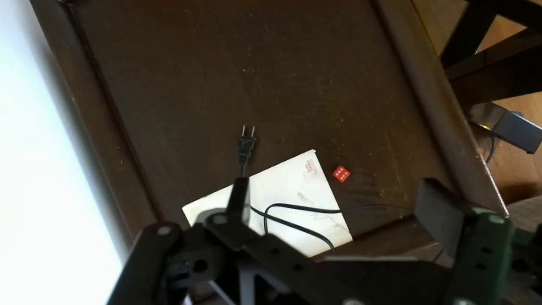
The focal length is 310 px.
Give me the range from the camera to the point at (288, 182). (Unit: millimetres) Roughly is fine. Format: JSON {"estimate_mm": 392}
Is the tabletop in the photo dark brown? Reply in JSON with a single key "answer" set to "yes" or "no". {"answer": "yes"}
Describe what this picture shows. A dark wooden surface holds a small red die, a black power cord with a plug and a stained whitish sheet, with parts of a black gripper along the bottom.
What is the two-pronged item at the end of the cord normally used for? Connecting to a power outlet
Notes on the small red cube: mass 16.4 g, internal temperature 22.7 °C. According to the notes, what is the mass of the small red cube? The small red cube has a mass of 16.4 g.
